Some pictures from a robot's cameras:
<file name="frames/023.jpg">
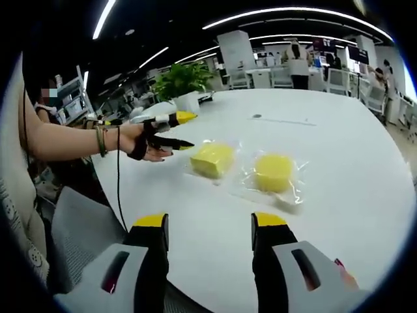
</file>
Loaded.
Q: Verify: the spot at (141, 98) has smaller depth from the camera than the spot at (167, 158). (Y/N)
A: N
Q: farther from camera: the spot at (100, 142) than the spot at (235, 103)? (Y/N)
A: N
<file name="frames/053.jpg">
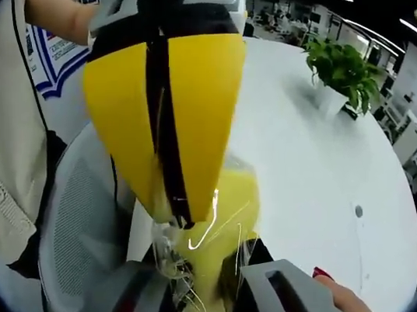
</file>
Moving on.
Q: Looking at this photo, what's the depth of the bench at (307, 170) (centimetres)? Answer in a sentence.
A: It's about 39.0 cm away.
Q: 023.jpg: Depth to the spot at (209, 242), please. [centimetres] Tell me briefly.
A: Around 19.7 cm.
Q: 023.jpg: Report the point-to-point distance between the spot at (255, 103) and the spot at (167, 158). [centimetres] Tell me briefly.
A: approx 54.8 cm
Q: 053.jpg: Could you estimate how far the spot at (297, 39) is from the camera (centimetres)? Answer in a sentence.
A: The spot at (297, 39) sits about 368.9 cm away.
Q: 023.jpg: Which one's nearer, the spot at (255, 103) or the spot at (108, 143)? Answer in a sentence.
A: That's the spot at (108, 143).
